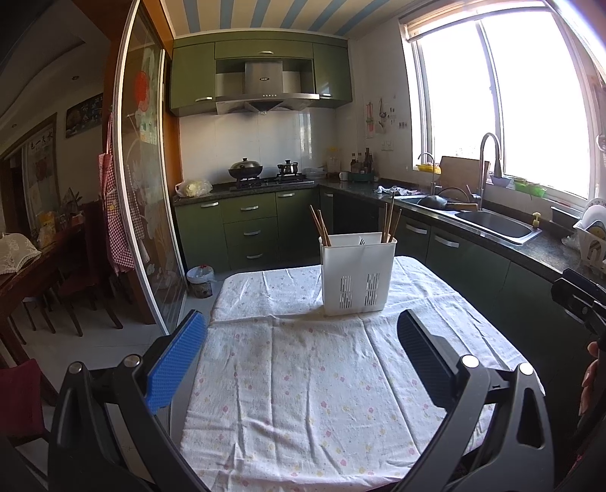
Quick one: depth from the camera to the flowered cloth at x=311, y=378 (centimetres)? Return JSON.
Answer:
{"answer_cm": 32}
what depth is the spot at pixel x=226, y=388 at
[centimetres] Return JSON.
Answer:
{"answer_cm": 30}
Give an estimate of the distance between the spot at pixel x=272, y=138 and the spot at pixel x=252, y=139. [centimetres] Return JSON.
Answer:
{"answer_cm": 22}
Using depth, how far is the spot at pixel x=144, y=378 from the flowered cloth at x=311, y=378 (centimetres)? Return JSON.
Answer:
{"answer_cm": 31}
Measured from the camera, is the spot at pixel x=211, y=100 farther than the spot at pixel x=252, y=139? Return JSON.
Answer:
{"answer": false}
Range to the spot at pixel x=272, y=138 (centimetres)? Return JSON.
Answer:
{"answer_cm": 227}
